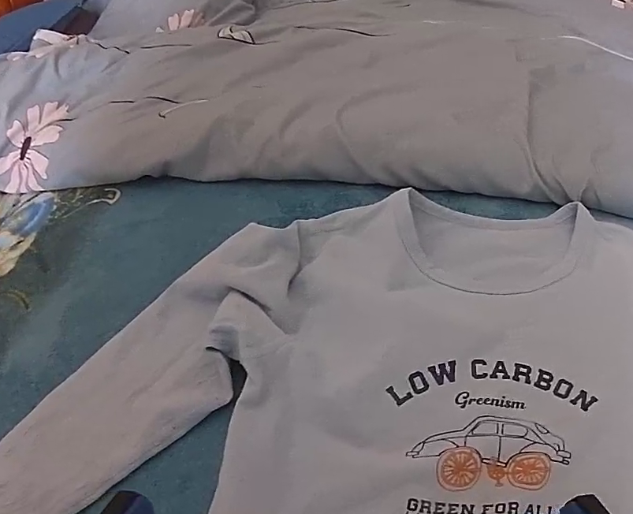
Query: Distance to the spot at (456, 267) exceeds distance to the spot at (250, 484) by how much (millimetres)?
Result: 108
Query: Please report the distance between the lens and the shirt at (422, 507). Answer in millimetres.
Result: 232
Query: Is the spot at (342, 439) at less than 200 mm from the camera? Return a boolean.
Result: false
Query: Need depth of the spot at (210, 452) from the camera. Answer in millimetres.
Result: 275
